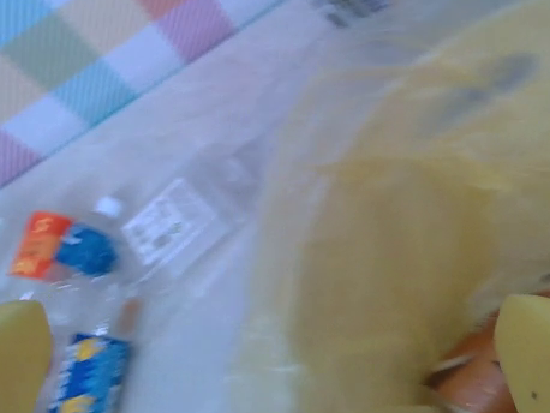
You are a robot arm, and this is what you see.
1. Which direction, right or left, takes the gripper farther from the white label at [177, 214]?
right
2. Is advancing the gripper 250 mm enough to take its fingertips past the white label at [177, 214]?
no
